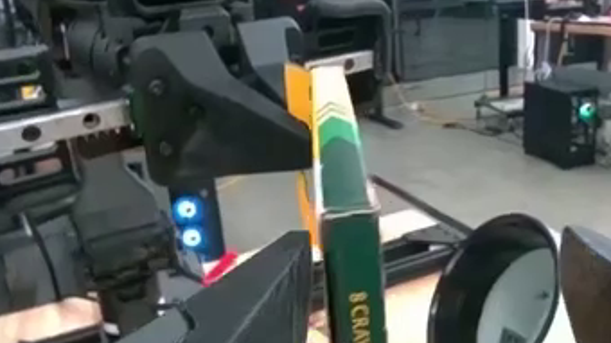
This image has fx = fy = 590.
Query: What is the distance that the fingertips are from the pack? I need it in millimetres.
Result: About 24 millimeters
